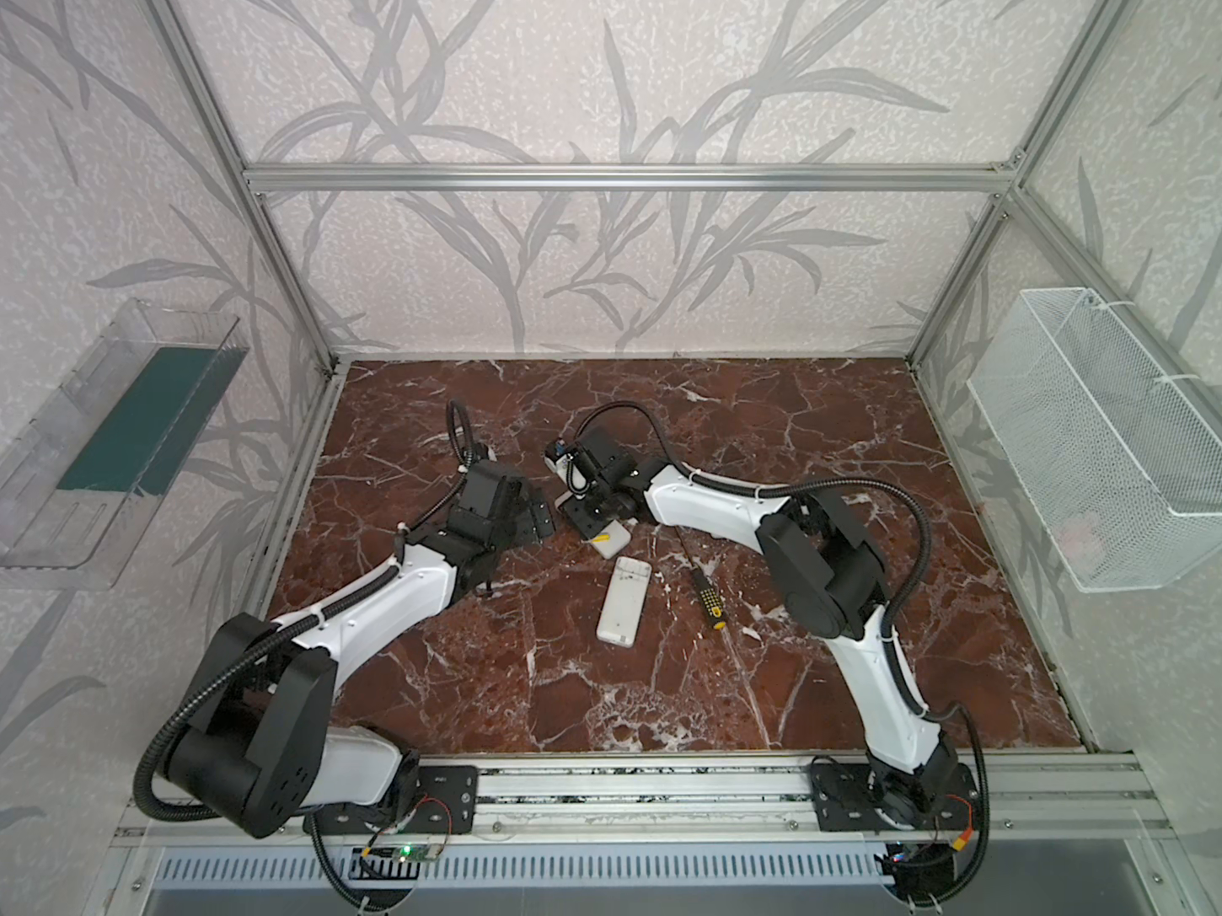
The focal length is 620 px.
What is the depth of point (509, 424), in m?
1.15
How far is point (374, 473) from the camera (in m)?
1.08
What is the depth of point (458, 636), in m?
0.89
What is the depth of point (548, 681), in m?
0.85
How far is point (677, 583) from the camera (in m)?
0.94
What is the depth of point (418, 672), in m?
0.86
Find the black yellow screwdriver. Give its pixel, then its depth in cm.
(714, 605), 89.5 cm
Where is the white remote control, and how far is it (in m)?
(626, 597), 0.919 m
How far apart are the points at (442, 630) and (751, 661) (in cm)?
44.3
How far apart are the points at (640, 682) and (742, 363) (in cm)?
65.9
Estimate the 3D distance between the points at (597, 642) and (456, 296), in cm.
68.1
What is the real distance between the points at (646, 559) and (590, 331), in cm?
49.5
